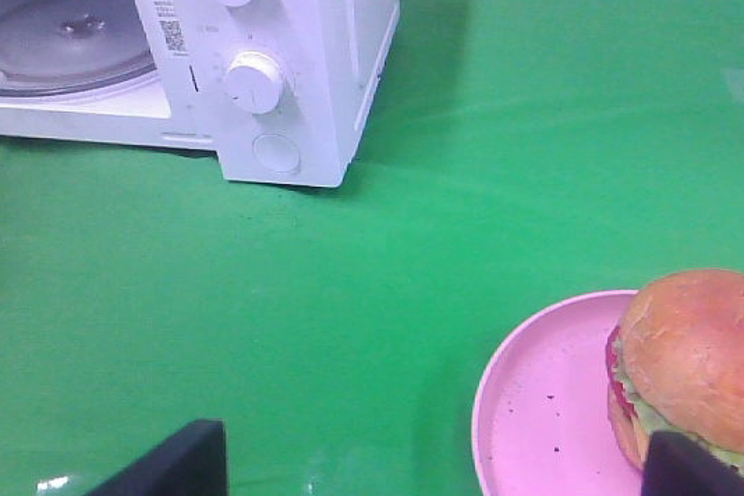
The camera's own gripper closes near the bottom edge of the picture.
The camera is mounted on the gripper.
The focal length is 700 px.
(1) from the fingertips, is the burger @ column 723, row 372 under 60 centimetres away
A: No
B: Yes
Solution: B
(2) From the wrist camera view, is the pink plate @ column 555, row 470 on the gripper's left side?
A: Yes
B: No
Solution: B
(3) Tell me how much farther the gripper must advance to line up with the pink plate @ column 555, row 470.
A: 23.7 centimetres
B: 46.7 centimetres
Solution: A
